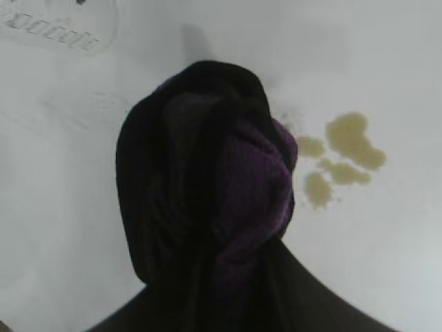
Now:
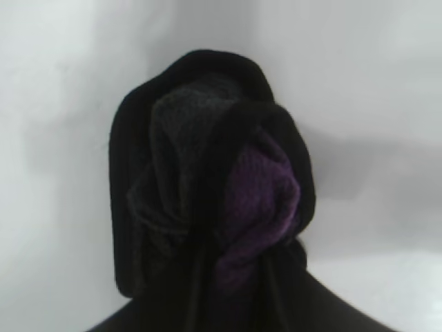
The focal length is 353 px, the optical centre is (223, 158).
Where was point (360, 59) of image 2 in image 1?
[265, 73]
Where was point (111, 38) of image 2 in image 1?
[131, 75]
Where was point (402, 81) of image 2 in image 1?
[287, 81]
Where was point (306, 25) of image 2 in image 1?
[237, 58]
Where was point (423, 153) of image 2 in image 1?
[302, 116]
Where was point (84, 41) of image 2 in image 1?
[115, 79]
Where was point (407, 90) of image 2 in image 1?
[290, 85]
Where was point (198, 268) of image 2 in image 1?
on the gripper
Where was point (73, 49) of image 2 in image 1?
[108, 84]
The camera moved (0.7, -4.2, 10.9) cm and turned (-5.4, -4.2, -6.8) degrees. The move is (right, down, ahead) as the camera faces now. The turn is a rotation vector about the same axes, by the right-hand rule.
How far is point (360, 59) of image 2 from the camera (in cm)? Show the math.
Match in image 1: (265, 73)
Lens distortion: small
Corrected for the turn = (265, 73) rotated by (5.4, 4.2, 6.8) degrees = (305, 43)
Shift in x = 305 - 360 = -55 px
Pixels from centre = 305 - 223 = 82 px
Depth = (focal length * move right - pixels from centre * move ahead) / shift = (353 * 0.7 - 82 * 10.9) / (-55) = (247.1 - 893.8) / (-55) = -646.7 / (-55) = 11.8 cm
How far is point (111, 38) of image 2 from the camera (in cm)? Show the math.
Match in image 1: (131, 75)
Lens distortion: small
Corrected for the turn = (131, 75) rotated by (5.4, 4.2, 6.8) degrees = (168, 32)
Shift in x = 168 - 111 = 57 px
Pixels from centre = 168 - 223 = -55 px
Depth = (focal length * move right - pixels from centre * move ahead) / shift = (353 * 0.7 - (-55) * 10.9) / 57 = (247.1 - (-599.5)) / 57 = 846.6 / 57 = 14.9 cm
